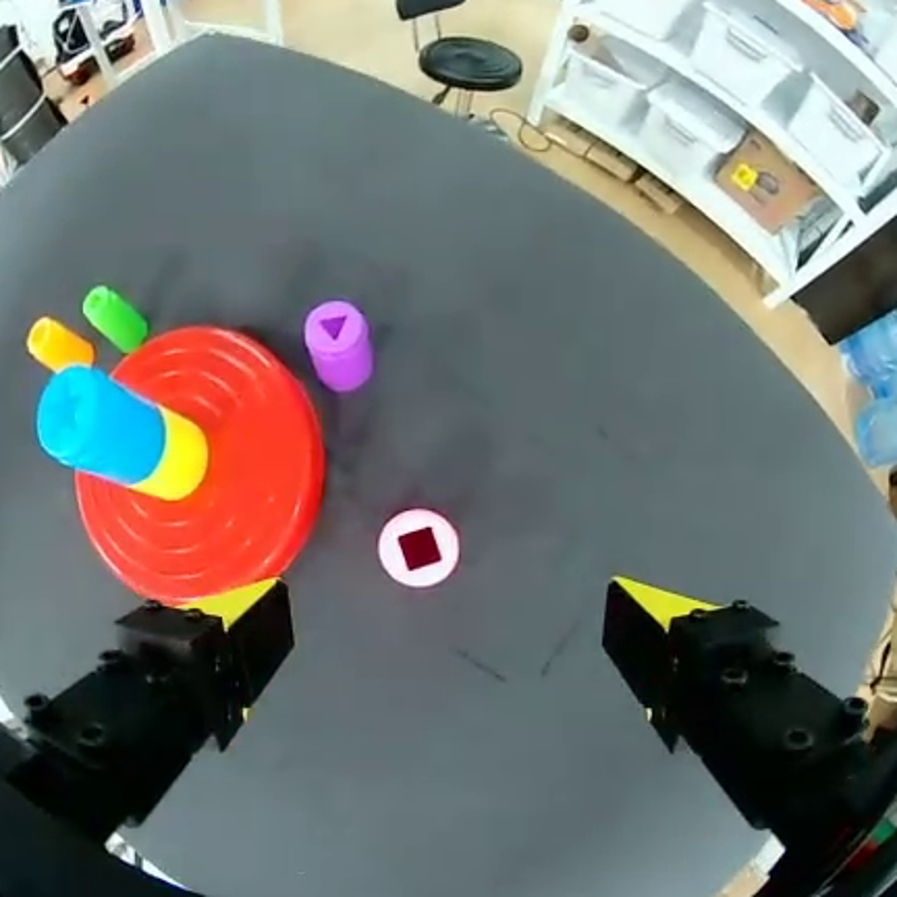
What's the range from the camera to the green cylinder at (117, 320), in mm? 215 millimetres from the camera.
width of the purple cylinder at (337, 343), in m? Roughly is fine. Around 0.03 metres, I'd say.
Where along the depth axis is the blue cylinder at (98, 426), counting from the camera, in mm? 123 millimetres, roughly.
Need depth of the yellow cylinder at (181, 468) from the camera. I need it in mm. It's 190 millimetres away.
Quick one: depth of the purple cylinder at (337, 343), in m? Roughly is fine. About 0.21 metres.
